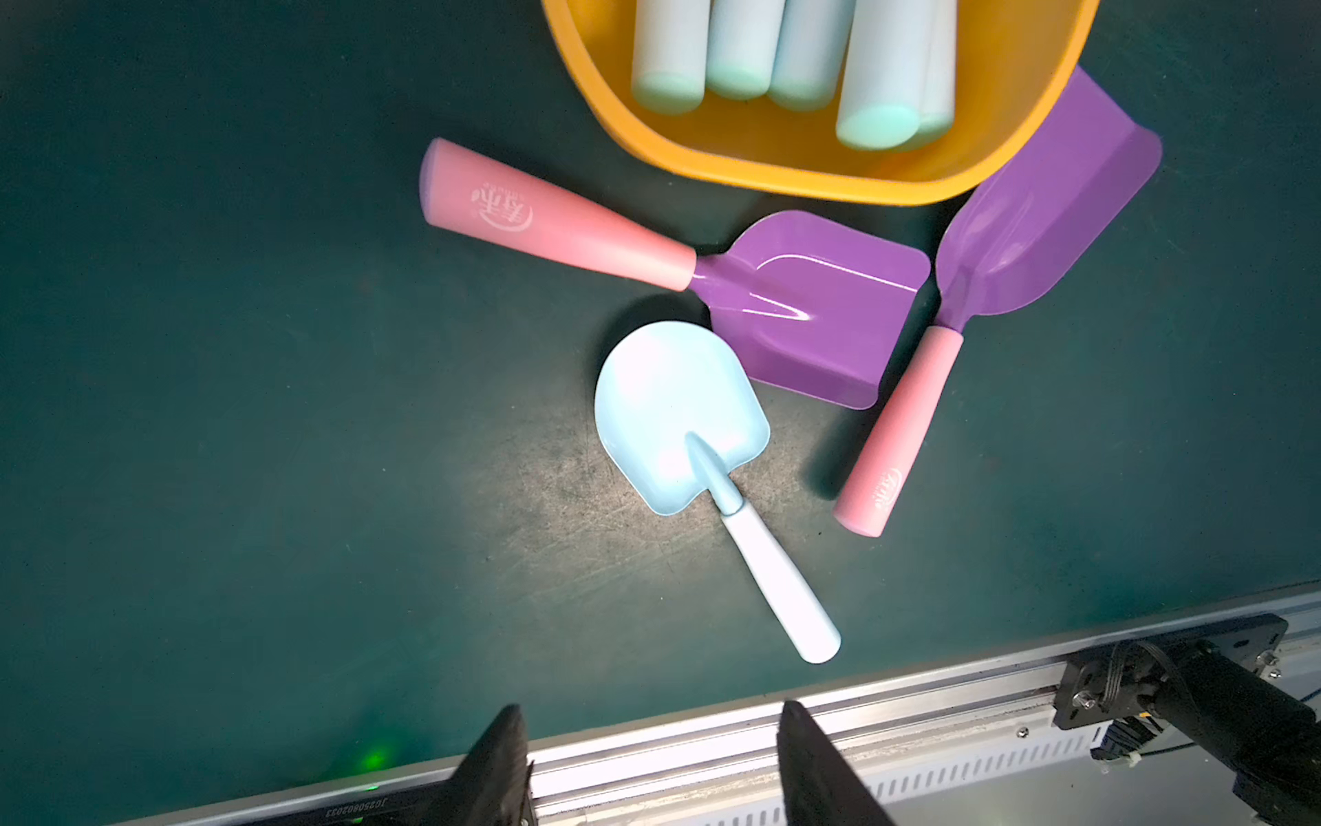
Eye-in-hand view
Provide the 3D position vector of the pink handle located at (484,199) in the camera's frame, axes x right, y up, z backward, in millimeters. (-59, 76, -159)
